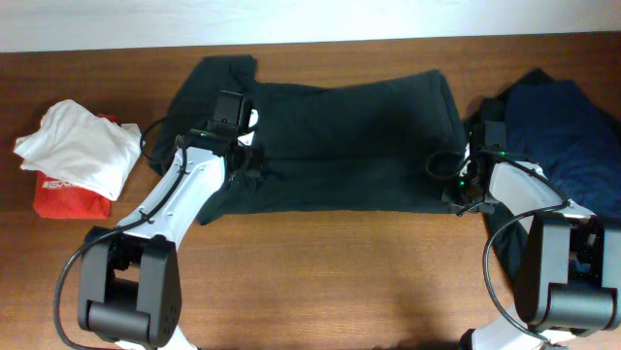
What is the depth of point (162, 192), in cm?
52.7
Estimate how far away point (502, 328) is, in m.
0.603
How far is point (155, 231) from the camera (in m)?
0.475
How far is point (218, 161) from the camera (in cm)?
59.9
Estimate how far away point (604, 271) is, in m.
0.468
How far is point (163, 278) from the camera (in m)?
0.449
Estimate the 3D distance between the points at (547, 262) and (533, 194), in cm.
11.4
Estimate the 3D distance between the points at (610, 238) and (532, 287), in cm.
9.5
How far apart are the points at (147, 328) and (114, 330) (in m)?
0.039
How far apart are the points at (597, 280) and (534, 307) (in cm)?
7.5
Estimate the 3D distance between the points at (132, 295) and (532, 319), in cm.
43.3
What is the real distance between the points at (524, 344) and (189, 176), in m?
0.476
